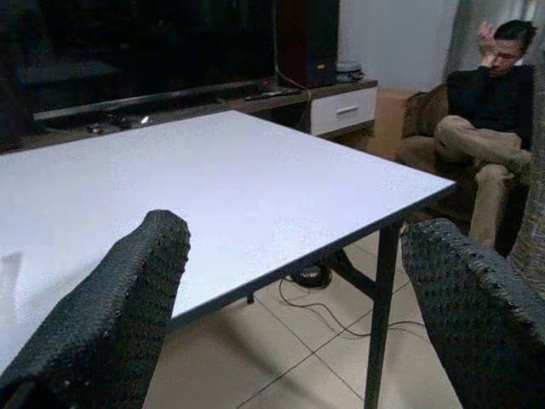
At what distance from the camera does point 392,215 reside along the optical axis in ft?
1.445

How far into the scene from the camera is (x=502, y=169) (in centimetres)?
101.9

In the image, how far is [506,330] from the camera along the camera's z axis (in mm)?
63

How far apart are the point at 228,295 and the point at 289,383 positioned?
2.282 feet

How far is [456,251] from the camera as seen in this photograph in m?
0.078

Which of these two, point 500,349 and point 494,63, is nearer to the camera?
point 500,349

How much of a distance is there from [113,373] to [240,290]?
0.911 ft

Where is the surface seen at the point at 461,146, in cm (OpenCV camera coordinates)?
(61.8, -17.5, 109.6)

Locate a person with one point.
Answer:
(481,102)

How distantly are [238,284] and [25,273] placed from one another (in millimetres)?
214

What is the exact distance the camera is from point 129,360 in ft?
0.211

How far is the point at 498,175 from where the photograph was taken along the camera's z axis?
102.0 centimetres

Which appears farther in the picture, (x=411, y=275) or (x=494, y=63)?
(x=494, y=63)

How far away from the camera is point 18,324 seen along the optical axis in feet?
0.921

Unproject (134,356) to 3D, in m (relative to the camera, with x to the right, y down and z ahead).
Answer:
(-0.026, 0.030, 0.066)

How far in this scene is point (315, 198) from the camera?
0.465m

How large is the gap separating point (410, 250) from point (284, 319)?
1050mm

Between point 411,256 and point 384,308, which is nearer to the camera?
point 411,256
